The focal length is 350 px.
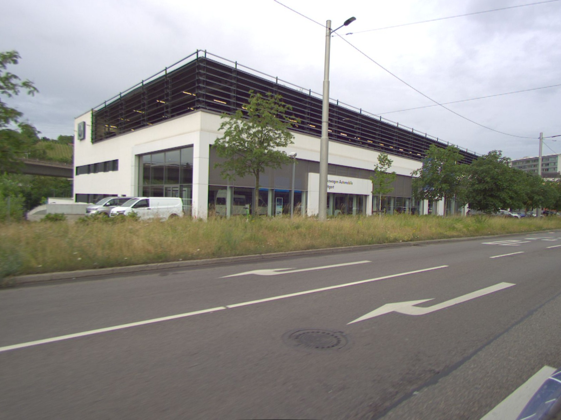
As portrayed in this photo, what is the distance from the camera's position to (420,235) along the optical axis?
1570 cm

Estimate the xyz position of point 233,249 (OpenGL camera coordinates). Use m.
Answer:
(-1.39, -1.12, -10.33)

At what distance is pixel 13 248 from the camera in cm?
745

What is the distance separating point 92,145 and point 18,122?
4161cm

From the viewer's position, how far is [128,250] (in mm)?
9061

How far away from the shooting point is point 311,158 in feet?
114

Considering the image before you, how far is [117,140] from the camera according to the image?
38858 mm

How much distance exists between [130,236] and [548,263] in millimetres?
11981

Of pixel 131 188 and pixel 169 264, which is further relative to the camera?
pixel 131 188

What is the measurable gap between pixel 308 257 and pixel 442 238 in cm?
948

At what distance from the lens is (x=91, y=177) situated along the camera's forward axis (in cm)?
4565

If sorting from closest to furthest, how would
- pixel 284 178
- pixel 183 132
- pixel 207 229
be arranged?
pixel 207 229, pixel 183 132, pixel 284 178

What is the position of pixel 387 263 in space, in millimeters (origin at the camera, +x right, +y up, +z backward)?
(2962, -1421, -9612)

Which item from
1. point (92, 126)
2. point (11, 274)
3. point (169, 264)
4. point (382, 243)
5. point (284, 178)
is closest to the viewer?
point (11, 274)

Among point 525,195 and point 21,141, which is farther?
point 525,195

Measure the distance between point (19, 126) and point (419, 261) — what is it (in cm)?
1188

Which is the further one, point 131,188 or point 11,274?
point 131,188

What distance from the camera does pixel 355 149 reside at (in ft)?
135

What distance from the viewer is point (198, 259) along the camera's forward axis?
9.02 m

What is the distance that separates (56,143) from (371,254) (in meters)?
9.87

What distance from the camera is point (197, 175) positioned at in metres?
26.1

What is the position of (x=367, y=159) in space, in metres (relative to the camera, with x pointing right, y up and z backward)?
(10.85, 6.07, -43.01)

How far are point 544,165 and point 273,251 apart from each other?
48.4 metres
